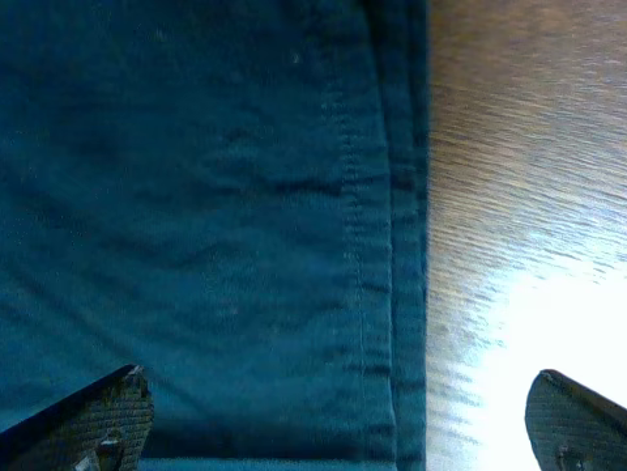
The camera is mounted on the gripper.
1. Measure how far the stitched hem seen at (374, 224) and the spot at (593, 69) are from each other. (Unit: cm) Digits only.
7.0
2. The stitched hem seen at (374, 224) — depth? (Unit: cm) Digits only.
12.9
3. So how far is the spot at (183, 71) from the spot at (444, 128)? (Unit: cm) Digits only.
7.5
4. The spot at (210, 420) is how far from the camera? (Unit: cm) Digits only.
17.6
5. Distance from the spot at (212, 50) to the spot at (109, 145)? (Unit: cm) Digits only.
4.8
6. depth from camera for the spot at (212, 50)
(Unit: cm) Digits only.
11.7
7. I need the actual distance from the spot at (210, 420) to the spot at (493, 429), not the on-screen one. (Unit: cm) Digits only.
11.2
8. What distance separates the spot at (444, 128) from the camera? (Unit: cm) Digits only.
11.4
